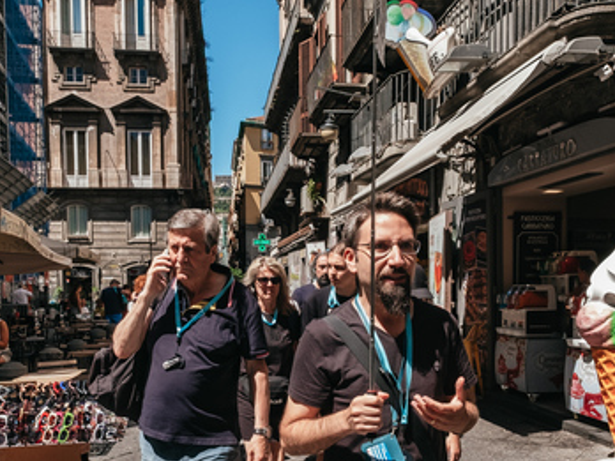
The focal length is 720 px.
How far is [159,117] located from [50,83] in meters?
5.88

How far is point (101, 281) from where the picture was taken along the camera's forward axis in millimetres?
41460

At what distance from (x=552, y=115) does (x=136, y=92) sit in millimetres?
37461

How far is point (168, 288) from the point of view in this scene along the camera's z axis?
10.3 feet

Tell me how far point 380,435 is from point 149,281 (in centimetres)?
137

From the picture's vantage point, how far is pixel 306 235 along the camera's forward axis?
77.4ft

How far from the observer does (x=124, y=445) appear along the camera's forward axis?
700cm

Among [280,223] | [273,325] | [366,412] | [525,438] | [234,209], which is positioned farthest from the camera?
[234,209]

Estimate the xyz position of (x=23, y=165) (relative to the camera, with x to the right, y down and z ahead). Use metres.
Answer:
(-13.47, -3.05, 37.07)

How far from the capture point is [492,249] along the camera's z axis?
339 inches

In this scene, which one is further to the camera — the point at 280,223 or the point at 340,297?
the point at 280,223

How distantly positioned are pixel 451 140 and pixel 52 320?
578 inches

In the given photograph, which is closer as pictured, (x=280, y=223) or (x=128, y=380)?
(x=128, y=380)

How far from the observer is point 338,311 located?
2088 mm

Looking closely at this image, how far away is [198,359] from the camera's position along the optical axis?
300 cm

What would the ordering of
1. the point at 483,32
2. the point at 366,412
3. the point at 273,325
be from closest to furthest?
the point at 366,412
the point at 273,325
the point at 483,32

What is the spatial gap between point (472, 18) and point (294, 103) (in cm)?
2097

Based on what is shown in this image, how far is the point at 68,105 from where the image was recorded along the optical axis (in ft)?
136

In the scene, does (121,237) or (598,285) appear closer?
(598,285)

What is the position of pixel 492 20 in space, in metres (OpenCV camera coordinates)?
(2.12, -2.39, 8.18)

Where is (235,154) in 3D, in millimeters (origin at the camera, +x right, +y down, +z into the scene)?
(-6274, -6810, 67746)

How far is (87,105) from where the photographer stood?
137 feet

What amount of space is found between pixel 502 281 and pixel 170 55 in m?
37.4
